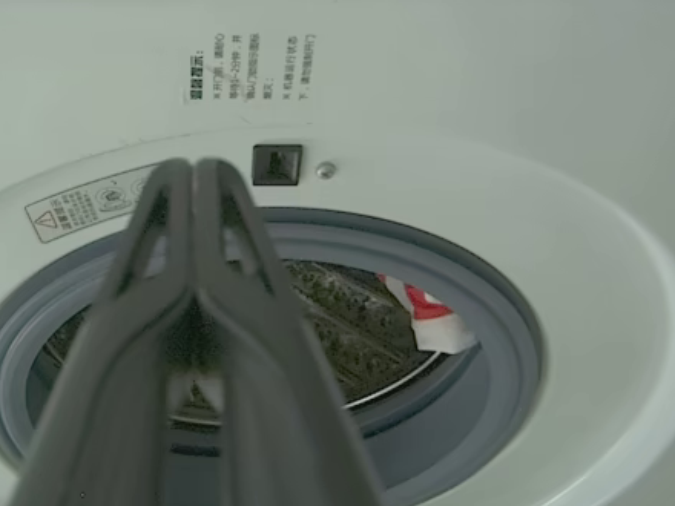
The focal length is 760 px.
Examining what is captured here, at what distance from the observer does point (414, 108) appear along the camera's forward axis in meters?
0.302

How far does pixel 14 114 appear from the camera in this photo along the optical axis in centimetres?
27.3

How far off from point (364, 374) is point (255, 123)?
16.26 inches

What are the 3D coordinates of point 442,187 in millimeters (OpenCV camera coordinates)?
(47, -31, 364)

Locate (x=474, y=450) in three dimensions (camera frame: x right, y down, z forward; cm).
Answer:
(8.7, 12.8, 55.0)

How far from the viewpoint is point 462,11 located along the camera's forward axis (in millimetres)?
274

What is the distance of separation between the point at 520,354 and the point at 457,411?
107 mm

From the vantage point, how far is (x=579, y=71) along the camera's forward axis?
30.3 centimetres

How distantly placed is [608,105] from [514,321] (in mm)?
158

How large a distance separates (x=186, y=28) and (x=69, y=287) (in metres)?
0.175

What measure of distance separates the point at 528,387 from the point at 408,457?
13.0 cm

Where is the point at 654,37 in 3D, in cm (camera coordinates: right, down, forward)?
(11.6, -8.1, 29.7)

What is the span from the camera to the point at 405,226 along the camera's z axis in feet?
1.256

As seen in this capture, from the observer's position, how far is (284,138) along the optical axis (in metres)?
0.328

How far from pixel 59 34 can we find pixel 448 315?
0.364 metres

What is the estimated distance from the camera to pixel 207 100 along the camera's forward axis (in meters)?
0.284

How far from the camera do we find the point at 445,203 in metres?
0.373

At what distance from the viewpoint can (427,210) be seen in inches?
14.76
